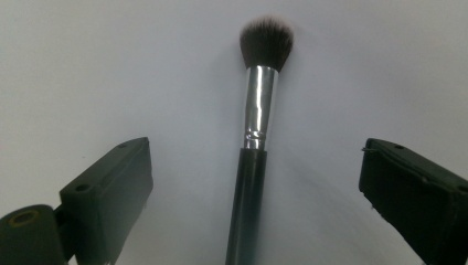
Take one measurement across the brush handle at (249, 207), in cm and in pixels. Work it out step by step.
True size ≈ 1.6 cm
Endpoints: (233, 206), (260, 209)
Apparent size = √((260 - 233)² + (209 - 206)²) = 27 px
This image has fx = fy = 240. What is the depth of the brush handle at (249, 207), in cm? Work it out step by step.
Distance = focal length × true size / apparent size = 240 × 1.6 / 27 = 14.2 cm
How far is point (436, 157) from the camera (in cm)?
14.5
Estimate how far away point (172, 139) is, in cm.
16.5
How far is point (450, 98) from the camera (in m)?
0.15
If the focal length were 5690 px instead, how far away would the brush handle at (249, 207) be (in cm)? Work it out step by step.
Distance = focal length × true size / apparent size = 5690 × 1.6 / 27 = 337.2 cm
